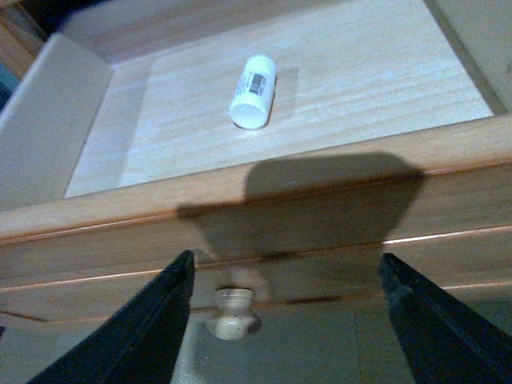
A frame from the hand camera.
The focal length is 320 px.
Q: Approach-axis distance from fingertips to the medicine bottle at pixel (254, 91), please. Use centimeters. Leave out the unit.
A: 15.8
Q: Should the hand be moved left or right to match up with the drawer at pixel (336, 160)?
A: right
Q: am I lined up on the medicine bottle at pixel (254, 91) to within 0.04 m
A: Yes.
